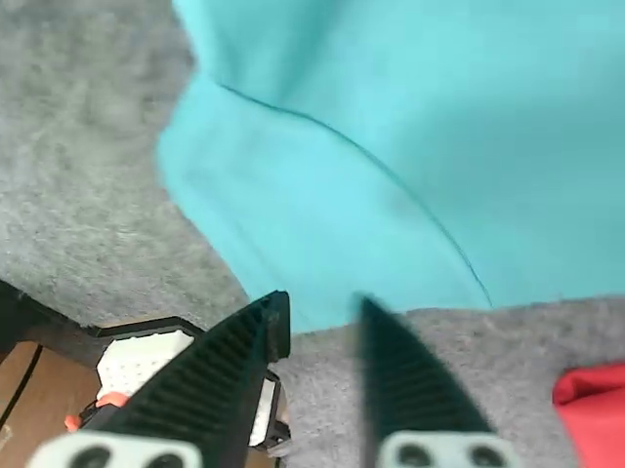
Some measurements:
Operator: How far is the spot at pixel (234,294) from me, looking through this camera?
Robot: Somewhere near 22.0cm.
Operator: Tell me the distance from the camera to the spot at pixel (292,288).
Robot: About 21.1cm from the camera.
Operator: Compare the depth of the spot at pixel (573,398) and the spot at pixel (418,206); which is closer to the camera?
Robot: That would be the spot at pixel (418,206).
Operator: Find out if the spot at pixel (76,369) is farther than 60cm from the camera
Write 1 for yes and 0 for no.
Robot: 0
